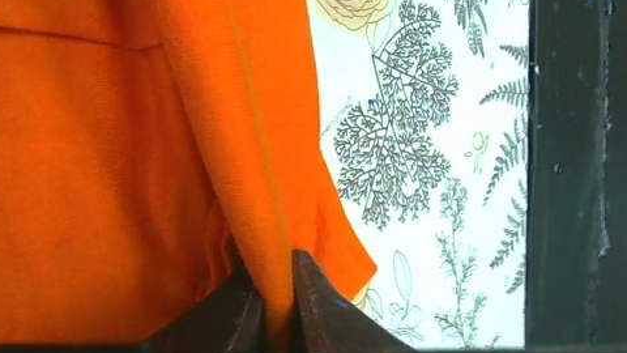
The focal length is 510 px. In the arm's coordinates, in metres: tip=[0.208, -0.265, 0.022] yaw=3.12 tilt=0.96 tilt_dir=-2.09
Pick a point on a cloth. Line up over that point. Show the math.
Cloth: pixel (99, 92)
Going straight down, the gripper lands at: (266, 256)
Offset right in the picture ≈ -0.049 m
Offset up in the picture ≈ 0.045 m
Picture right, in the arm's axes = (cos(yaw), sin(yaw)) = (cos(3.12), sin(3.12)) = (-1.000, 0.022)
Picture up, in the arm's axes = (-sin(yaw), cos(yaw)) = (-0.022, -1.000)
Move = offset right × picture right + offset up × picture up = -0.049 × (-1.000, 0.022) + 0.045 × (-0.022, -1.000) = (0.048, -0.046) m
Goal = tip + move = (0.208, -0.265) + (0.048, -0.046) = (0.256, -0.311) m
Length of the move = √(0.048² + (-0.046)²) = 0.066 m
Lined up before moving (within 0.02 m)? 0.066 ≥ 0.02, so no
